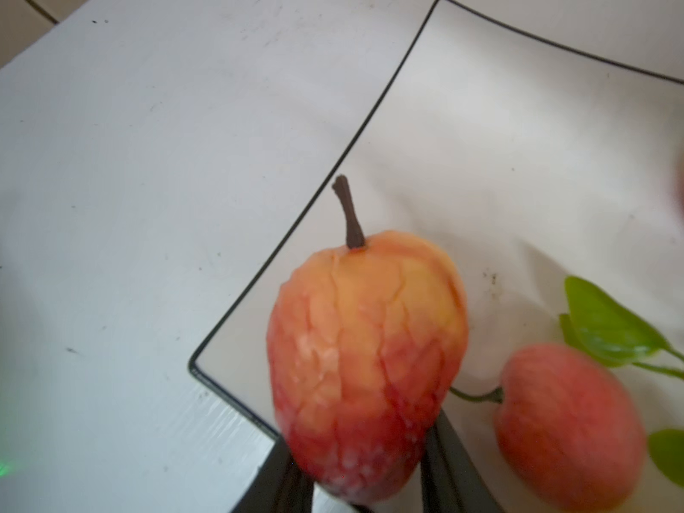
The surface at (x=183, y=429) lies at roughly 136 mm from the camera.
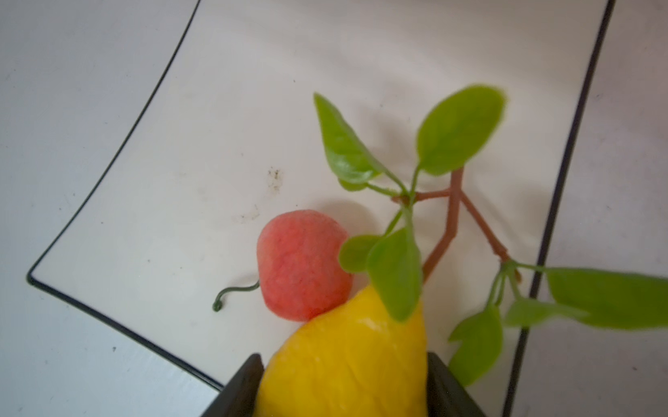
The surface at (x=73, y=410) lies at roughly 144 mm from the camera.
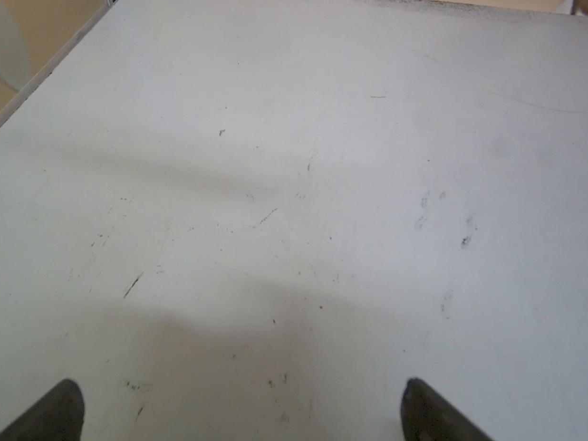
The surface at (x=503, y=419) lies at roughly 149 mm from the camera.
